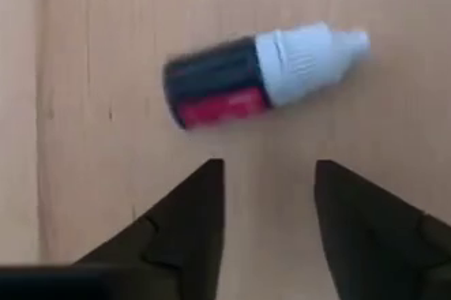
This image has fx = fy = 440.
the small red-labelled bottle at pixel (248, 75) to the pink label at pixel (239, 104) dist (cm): 0.8
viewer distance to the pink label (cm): 10.5
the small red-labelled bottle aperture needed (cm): 1.7
